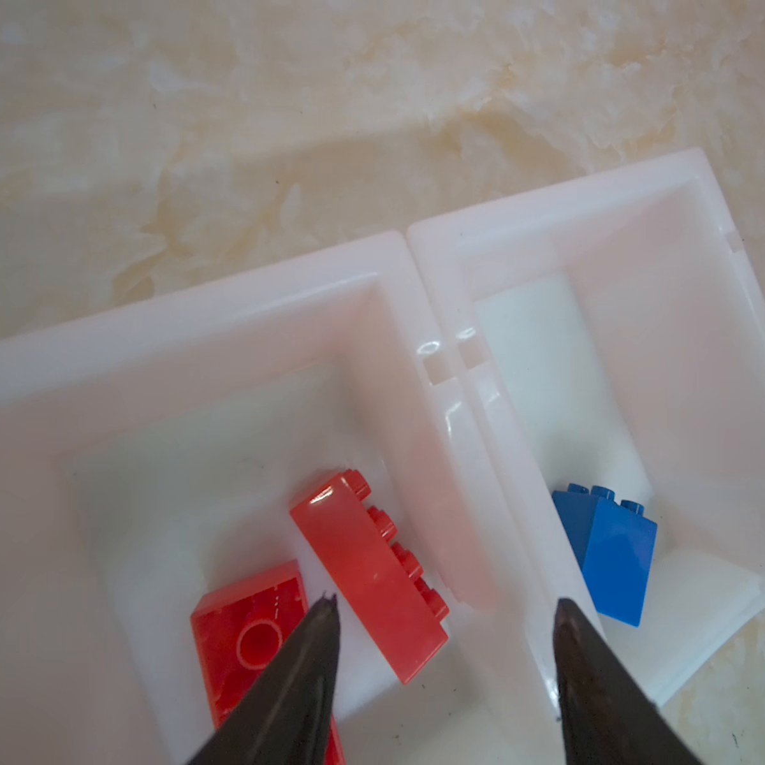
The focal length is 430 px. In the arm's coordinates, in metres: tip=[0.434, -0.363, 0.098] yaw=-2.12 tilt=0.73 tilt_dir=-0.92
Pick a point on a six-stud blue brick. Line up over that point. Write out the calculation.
Six-stud blue brick: at (609, 532)
Spot straight below the gripper: (394, 572)
Offset right in the image ≈ 0.086 m
Offset up in the image ≈ 0.007 m
Image right, in the arm's axes = (cos(yaw), sin(yaw)) = (cos(-2.12), sin(-2.12)) = (-0.522, -0.853)
Image up, in the arm's axes = (-sin(yaw), cos(yaw)) = (0.853, -0.522)
Move = offset right × image right + offset up × image up = 0.086 × (-0.522, -0.853) + 0.007 × (0.853, -0.522) = (-0.039, -0.077) m
New position = tip + move = (0.434, -0.363) + (-0.039, -0.077) = (0.395, -0.440) m
Distance to move = √((-0.039)² + (-0.077)²) = 0.086 m
Lined up before moving (within 0.02 m)? 0.086 ≥ 0.02, so no
